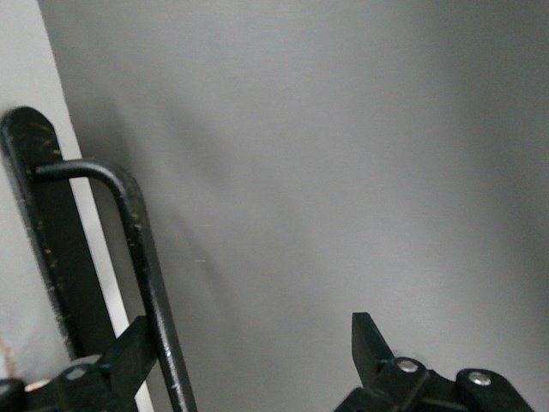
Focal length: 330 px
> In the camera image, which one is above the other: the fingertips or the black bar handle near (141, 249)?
the black bar handle near (141, 249)
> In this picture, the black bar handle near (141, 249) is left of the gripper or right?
left
